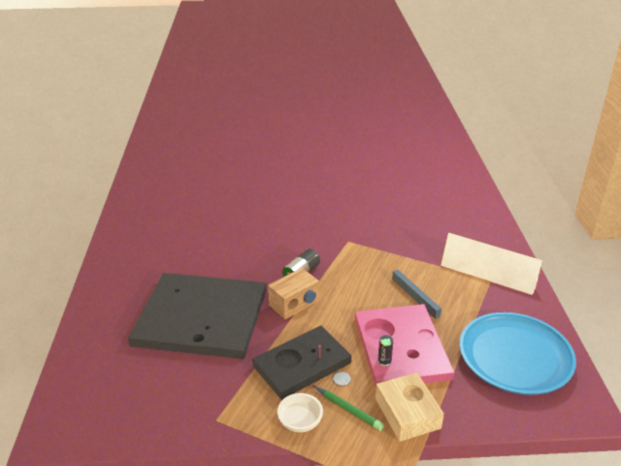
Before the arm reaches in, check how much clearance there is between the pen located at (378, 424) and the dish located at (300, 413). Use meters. 0.016
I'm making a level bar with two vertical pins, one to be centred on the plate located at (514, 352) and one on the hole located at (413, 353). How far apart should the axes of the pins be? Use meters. 0.146
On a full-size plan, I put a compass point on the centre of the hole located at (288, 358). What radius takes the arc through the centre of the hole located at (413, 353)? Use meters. 0.174
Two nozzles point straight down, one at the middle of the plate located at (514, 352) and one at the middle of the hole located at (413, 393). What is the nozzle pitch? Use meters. 0.181
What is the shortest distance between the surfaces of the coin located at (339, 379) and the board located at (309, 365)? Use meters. 0.005
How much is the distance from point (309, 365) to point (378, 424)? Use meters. 0.129
